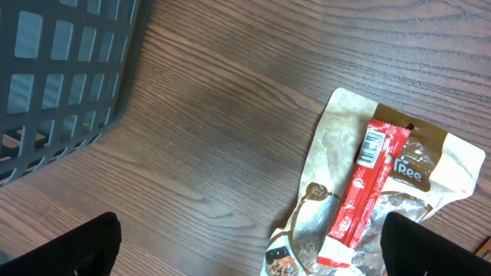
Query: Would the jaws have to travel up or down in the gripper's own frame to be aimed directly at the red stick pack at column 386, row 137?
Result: The gripper should go down.
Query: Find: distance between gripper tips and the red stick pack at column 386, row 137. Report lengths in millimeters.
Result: Looks like 175 millimeters.
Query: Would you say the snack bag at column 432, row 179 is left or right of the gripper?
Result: Right for the snack bag at column 432, row 179.
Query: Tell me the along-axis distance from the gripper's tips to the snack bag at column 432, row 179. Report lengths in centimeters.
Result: 11.8 centimeters or so.
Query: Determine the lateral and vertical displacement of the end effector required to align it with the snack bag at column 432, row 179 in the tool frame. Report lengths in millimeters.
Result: You'd move 172 millimeters to the right and 62 millimeters down.
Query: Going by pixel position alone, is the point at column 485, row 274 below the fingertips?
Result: Yes.
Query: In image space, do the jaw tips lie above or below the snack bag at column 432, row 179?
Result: In the camera image, the jaw tips are below the snack bag at column 432, row 179.
